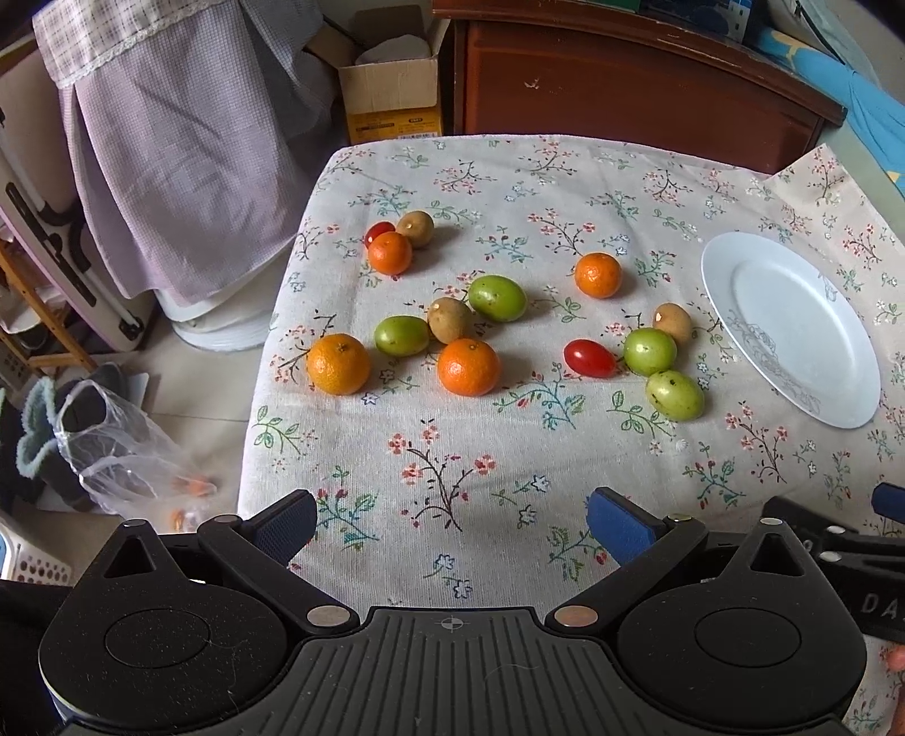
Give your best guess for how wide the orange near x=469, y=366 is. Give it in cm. 3.3
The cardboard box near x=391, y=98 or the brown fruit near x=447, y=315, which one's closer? brown fruit
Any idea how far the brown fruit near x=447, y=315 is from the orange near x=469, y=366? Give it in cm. 3.6
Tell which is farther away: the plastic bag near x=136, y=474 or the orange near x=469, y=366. plastic bag
